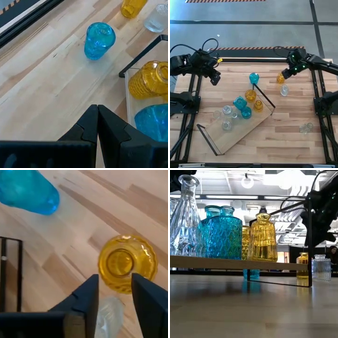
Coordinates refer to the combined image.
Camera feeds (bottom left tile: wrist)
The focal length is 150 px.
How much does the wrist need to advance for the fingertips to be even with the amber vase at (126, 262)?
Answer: 24 millimeters.
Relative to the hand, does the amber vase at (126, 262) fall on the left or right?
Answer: Looks like right.
